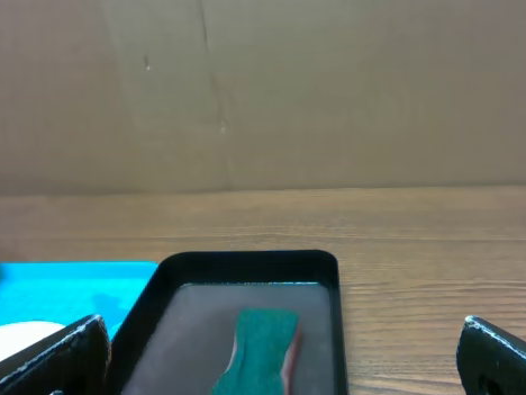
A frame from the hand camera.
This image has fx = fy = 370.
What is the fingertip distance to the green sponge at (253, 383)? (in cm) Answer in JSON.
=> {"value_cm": 19.4}
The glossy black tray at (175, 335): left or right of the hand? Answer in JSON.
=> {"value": "left"}
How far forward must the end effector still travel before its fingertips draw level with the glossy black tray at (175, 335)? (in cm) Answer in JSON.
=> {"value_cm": 18.7}
